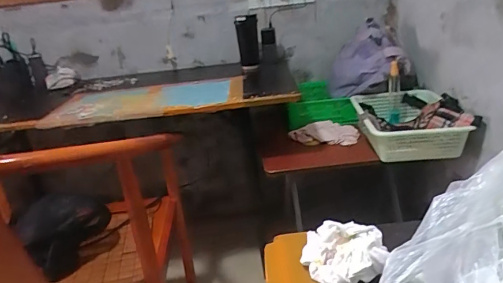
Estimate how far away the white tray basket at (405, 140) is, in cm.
125.6
